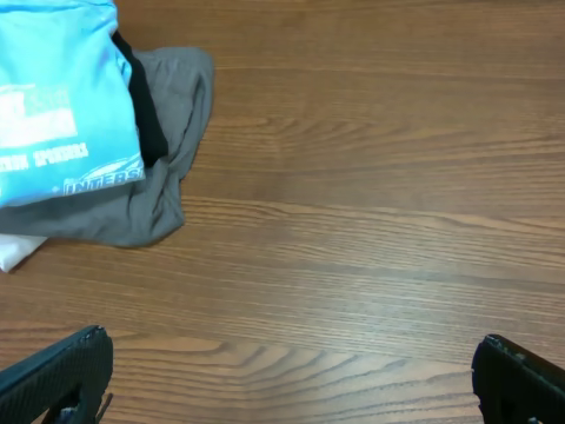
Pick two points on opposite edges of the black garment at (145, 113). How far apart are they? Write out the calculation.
Real span ≈ 13.6 cm
Edge pixels: (127, 43), (157, 159)
Span in the image = √((157 - 127)² + (159 - 43)²) = 120 px
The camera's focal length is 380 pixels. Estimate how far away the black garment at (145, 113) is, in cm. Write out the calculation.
Depth = focal length × real span / span in the image = 380 × 13.6 / 120 = 43.1 cm
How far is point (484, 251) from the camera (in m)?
0.420
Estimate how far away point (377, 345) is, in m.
0.384
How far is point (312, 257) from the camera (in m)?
0.424
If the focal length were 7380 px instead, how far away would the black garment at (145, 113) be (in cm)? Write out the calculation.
Depth = focal length × real span / span in the image = 7380 × 13.6 / 120 = 836.4 cm
